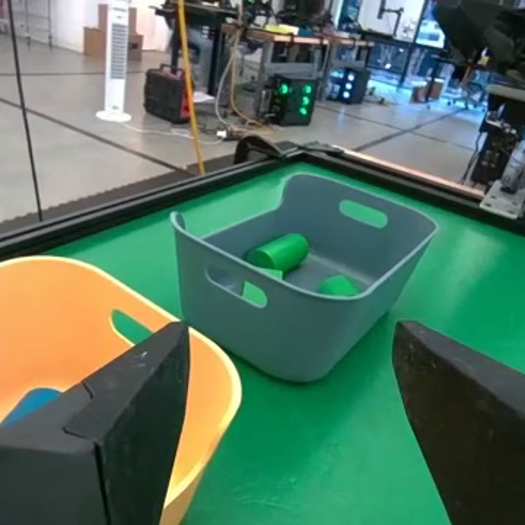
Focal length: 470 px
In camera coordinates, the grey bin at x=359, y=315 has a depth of 11.7 inches.
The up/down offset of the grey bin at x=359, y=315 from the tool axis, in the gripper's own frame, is 2.9 inches down.
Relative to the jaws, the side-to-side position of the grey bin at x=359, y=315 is 2.4 inches right.
